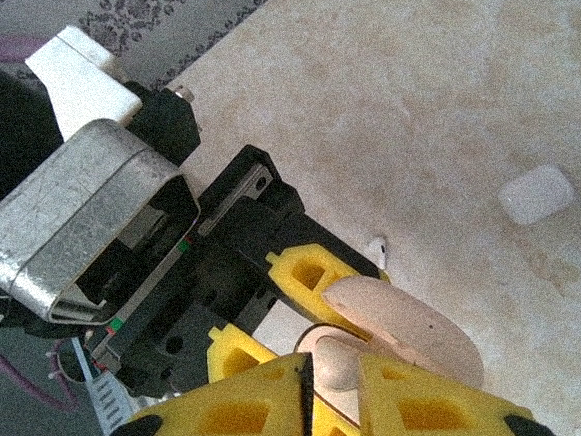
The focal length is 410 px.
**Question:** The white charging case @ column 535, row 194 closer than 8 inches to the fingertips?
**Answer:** No

